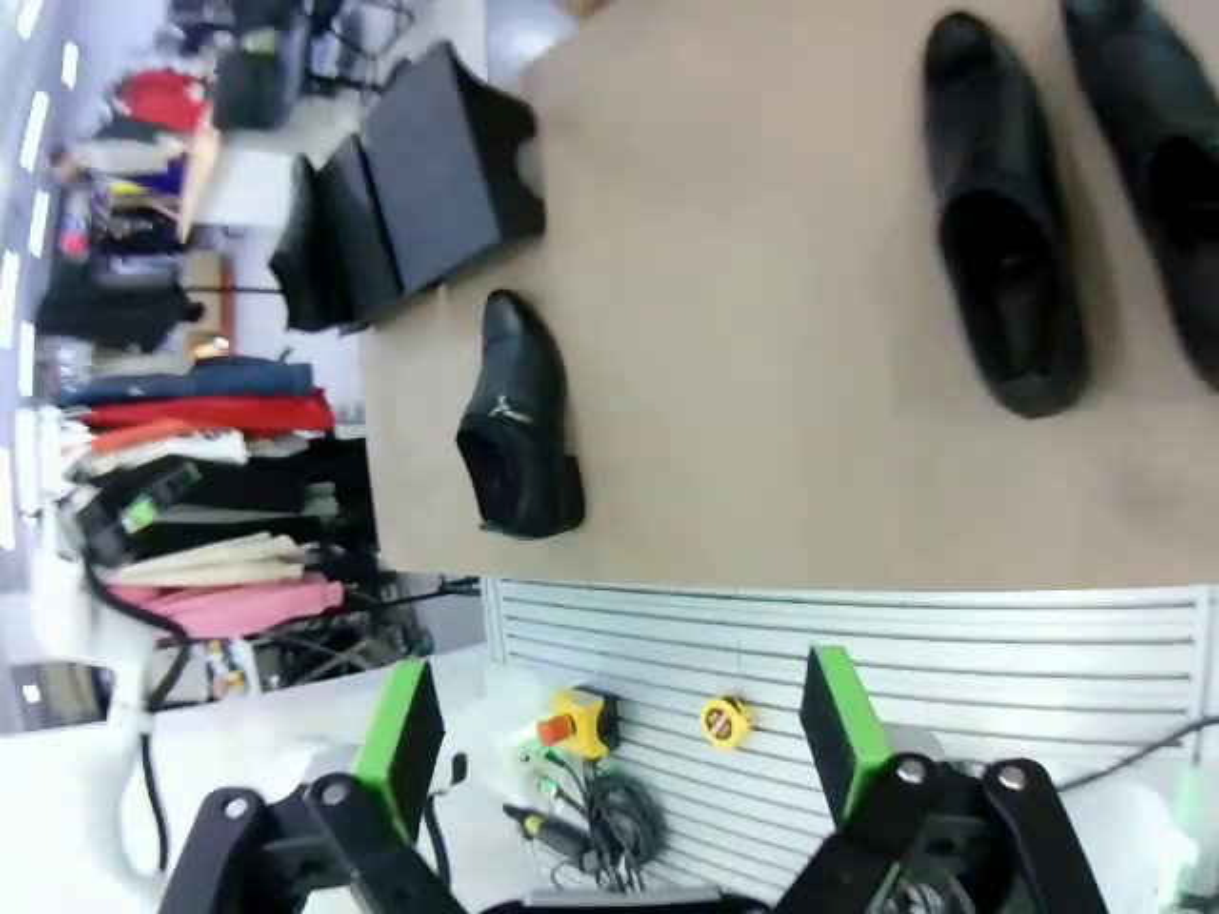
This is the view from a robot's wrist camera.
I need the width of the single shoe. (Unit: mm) 108 mm.
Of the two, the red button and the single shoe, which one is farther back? The red button.
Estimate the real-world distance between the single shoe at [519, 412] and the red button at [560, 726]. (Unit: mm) 443 mm.
